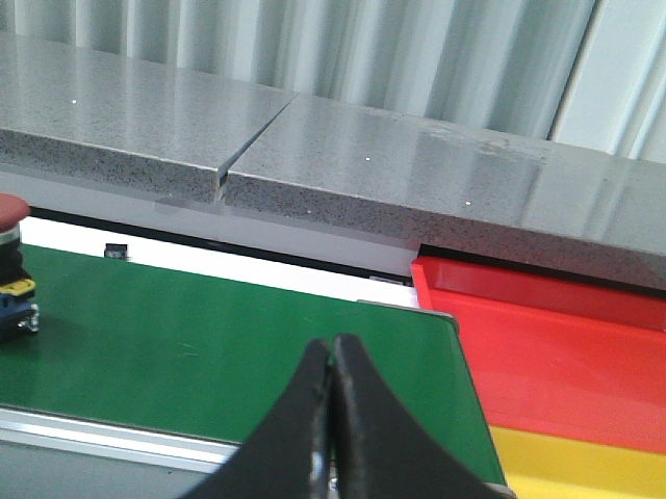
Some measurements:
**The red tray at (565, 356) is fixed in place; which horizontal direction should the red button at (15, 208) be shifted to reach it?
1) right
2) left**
1) right

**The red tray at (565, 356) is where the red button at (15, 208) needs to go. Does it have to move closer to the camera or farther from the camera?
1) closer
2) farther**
2) farther

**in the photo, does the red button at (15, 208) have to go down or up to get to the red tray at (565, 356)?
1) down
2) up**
1) down

